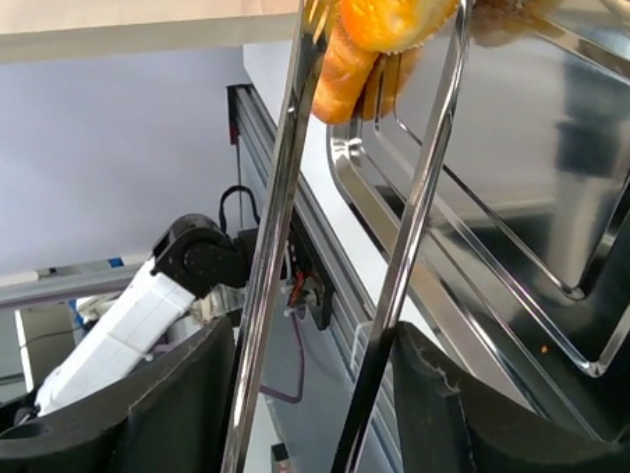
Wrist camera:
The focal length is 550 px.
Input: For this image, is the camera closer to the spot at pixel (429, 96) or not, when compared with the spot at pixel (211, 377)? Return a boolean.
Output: False
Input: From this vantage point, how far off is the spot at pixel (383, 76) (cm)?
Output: 34.7
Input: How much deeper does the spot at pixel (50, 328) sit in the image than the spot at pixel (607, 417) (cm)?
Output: 89.5
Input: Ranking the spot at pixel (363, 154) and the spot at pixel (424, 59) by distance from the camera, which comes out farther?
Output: spot at pixel (363, 154)
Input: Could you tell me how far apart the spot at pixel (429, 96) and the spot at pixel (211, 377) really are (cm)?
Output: 22.3
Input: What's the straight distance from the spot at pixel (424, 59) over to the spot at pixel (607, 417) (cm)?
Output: 19.9
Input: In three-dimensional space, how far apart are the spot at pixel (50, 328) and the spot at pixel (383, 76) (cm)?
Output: 98.8
